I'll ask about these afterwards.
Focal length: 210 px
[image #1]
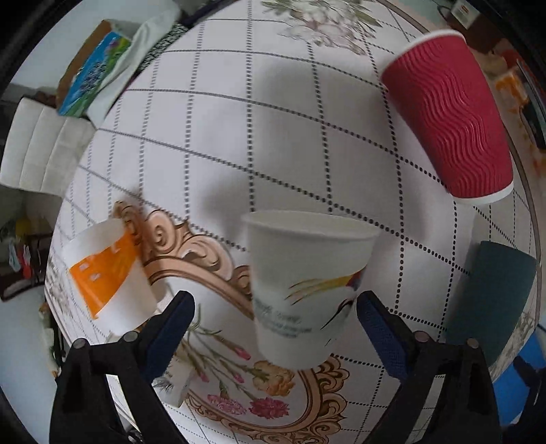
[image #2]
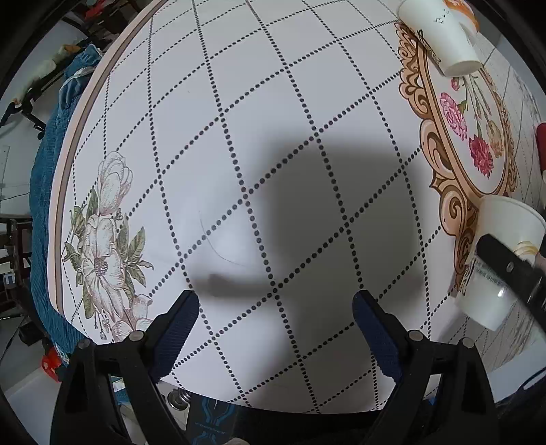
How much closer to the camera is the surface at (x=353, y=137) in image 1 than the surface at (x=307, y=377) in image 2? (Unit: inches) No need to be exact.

1 inch

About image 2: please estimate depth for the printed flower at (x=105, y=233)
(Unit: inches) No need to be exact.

7 inches

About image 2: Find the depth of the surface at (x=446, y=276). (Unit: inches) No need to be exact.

6 inches

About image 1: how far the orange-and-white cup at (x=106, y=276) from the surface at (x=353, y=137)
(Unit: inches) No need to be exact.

9 inches

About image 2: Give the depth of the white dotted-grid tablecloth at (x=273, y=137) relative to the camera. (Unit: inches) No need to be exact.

6 inches

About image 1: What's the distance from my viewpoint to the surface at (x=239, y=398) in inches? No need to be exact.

7 inches

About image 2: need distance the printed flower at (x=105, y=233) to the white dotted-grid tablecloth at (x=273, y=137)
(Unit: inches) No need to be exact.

8 inches

